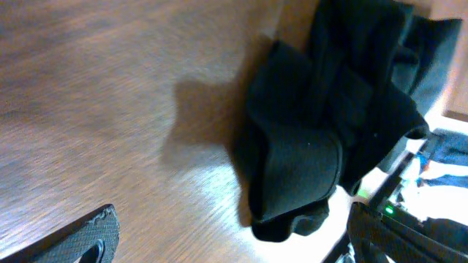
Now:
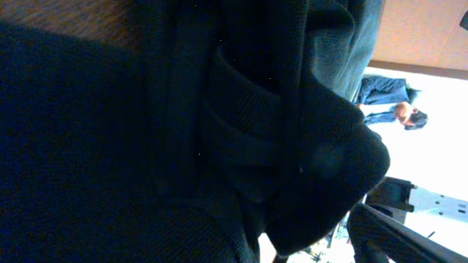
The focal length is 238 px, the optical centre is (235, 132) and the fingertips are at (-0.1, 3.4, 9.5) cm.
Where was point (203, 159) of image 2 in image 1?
[324, 116]
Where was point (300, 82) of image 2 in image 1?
[386, 82]
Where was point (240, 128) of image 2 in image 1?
[351, 100]
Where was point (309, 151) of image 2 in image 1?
[383, 124]
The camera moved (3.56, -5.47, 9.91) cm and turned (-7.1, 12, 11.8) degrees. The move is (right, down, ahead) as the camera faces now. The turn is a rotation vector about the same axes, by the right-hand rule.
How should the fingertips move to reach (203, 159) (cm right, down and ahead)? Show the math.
Same point in image 1: (324, 116)
Lens distortion: small
With the camera's turn undone = (324, 116) rotated by (7.1, -12, -11.8) degrees = (264, 75)
Shift in y = 75 - 159 = -84 px
Pixels from centre = 75 - 132 = -57 px
Depth = (focal length · move down - pixels from centre · move ahead) / shift = (238 · (-5.47) - (-57) · 9.91) / (-84) = (-1301.86 - (-564.87)) / (-84) = -736.99 / (-84) = 8.8 cm
Right of the camera = (x - centre x) · depth / focal length = (203 - 235) · 8.8 / 238 = -1.2 cm
Down from the camera = (y - centre y) · depth / focal length = (159 - 132) · 8.8 / 238 = 1.0 cm
From the fingertips = (right, down, depth) - fingertips = (-1.2, 1.0, 8.8) - (-0.1, 3.4, 9.5) = (-1.1, -2.4, -0.7) cm
Between the fingers? no
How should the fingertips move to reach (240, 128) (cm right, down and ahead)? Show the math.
Same point in image 1: (351, 100)
Lens distortion: small
With the camera's turn undone = (351, 100) rotated by (7.1, -12, -11.8) degrees = (286, 56)
Shift in y = 56 - 128 = -72 px
Pixels from centre = 56 - 132 = -76 px
Depth = (focal length · move down - pixels from centre · move ahead) / shift = (238 · (-5.47) - (-76) · 9.91) / (-72) = (-1301.86 - (-753.16)) / (-72) = -548.7 / (-72) = 7.6 cm
Right of the camera = (x - centre x) · depth / focal length = (240 - 235) · 7.6 / 238 = 0.2 cm
Down from the camera = (y - centre y) · depth / focal length = (128 - 132) · 7.6 / 238 = -0.1 cm
From the fingertips = (right, down, depth) - fingertips = (0.2, -0.1, 7.6) - (-0.1, 3.4, 9.5) = (0.3, -3.5, -1.9) cm
Between the fingers? no
